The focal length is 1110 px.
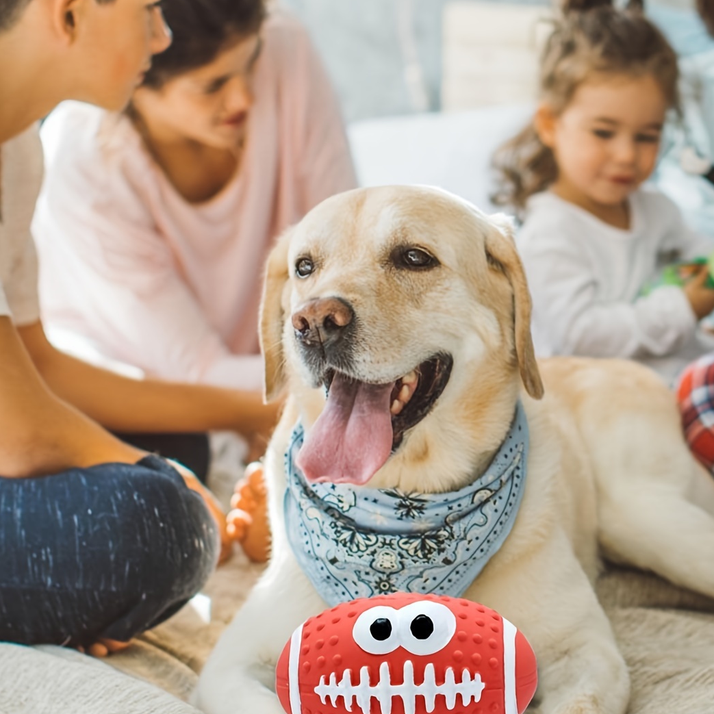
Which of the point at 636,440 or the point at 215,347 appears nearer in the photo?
the point at 636,440

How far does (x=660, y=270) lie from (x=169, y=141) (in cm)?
127

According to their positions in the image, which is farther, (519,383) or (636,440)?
(636,440)

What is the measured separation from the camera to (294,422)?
1.73m

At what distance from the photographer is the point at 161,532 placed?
5.43ft

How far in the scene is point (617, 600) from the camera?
1931mm

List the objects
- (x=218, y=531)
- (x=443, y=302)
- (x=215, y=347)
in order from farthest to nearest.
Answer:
(x=215, y=347), (x=218, y=531), (x=443, y=302)

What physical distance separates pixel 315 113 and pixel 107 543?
4.72 feet

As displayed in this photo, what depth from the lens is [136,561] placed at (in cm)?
163

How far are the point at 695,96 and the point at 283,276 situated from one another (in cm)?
180

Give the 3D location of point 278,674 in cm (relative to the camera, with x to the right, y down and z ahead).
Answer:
(-9, 37, 131)

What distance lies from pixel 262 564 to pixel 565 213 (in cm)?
112

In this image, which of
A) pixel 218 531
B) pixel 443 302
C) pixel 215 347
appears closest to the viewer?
pixel 443 302

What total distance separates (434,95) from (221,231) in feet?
6.34

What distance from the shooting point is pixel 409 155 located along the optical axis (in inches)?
136

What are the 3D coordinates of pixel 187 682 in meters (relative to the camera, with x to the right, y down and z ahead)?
(-0.26, 0.49, 1.69)

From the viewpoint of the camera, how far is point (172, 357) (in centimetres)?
270

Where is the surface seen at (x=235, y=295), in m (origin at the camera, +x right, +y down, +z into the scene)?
(-0.31, -0.16, 2.81)

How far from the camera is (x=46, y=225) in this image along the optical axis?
2.87m

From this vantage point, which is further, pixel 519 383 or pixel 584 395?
pixel 584 395

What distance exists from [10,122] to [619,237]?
1.47 m

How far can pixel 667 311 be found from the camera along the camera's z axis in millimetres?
2515

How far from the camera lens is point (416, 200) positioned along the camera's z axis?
1.56 meters
